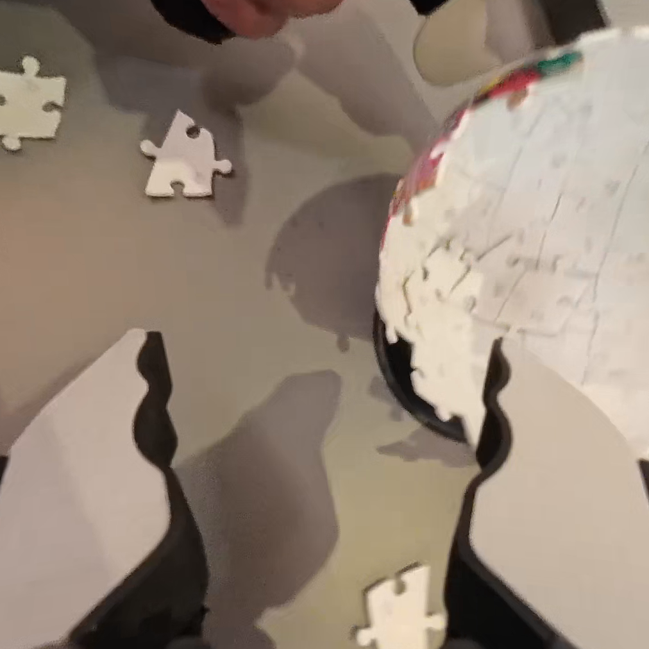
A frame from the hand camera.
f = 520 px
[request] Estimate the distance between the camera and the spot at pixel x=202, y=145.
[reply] 22.3 cm
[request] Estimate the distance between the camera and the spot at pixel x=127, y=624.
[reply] 6.1 cm
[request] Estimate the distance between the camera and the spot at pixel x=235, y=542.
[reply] 17.7 cm
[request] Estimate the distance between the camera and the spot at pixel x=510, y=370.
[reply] 10.8 cm
